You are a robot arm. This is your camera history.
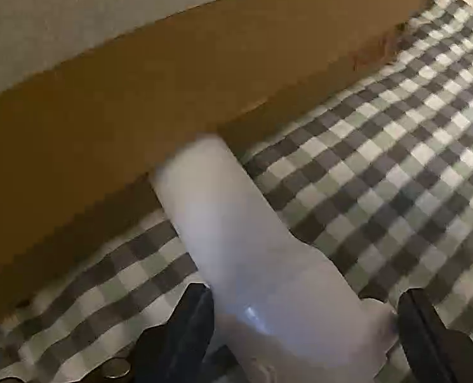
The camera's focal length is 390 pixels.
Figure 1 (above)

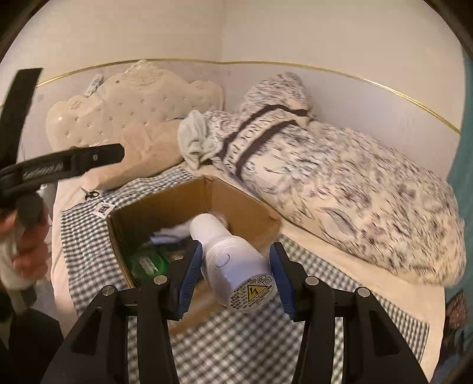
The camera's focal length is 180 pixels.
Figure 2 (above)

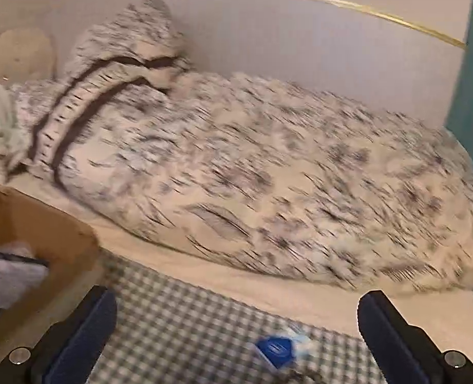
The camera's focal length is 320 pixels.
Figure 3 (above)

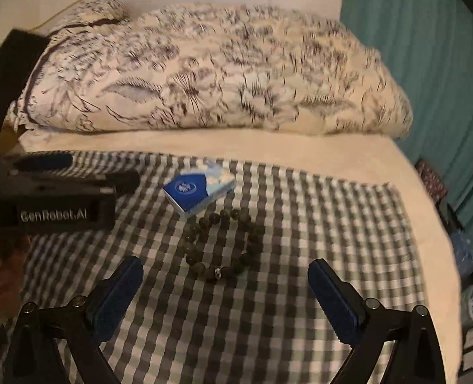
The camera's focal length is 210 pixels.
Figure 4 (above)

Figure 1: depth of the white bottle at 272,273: 11.1 centimeters
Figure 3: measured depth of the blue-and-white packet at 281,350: 38.1 centimeters
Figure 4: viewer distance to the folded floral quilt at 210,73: 30.5 centimeters
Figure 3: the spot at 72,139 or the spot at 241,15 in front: The spot at 72,139
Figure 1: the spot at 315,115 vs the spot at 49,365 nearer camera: The spot at 49,365
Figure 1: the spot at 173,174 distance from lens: 13.2 centimeters
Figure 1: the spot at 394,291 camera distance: 14.3 centimeters
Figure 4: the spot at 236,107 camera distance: 31.9 centimeters
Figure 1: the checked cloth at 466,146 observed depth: 17.9 centimeters
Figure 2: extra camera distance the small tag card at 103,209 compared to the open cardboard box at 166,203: 8.8 centimeters
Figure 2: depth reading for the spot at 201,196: 45.2 centimeters
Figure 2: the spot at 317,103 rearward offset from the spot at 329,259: 59.0 centimeters
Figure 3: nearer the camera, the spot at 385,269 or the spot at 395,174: The spot at 385,269
